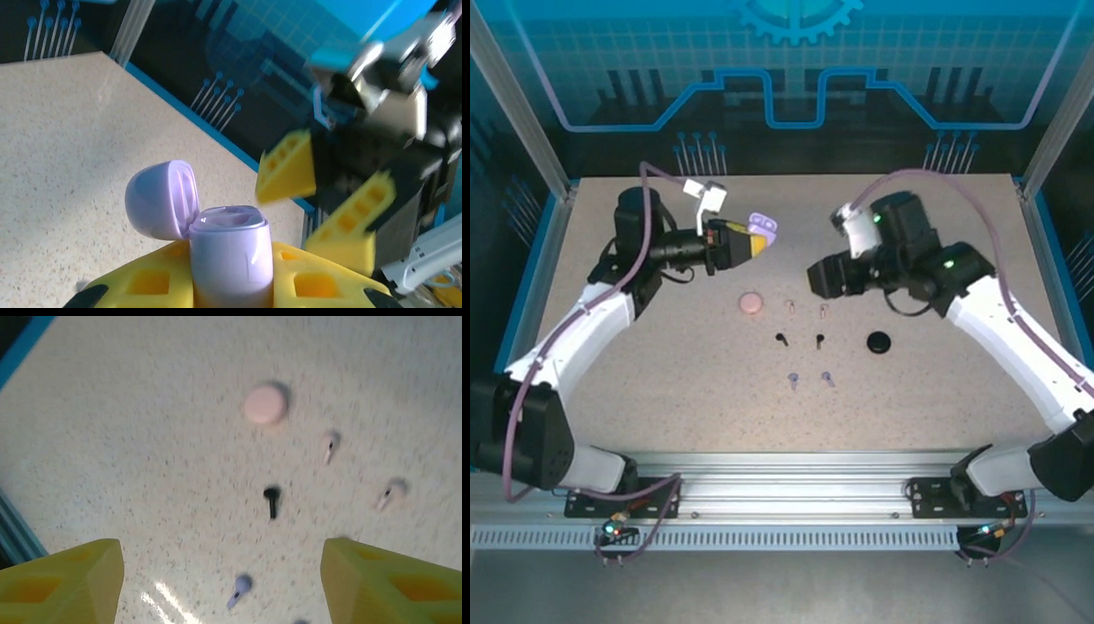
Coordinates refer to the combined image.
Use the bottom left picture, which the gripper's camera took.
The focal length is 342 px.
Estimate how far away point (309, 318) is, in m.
0.414
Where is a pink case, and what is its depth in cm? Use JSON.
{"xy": [266, 403], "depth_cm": 37.8}
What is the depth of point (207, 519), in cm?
37.8
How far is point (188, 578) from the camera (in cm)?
36.5
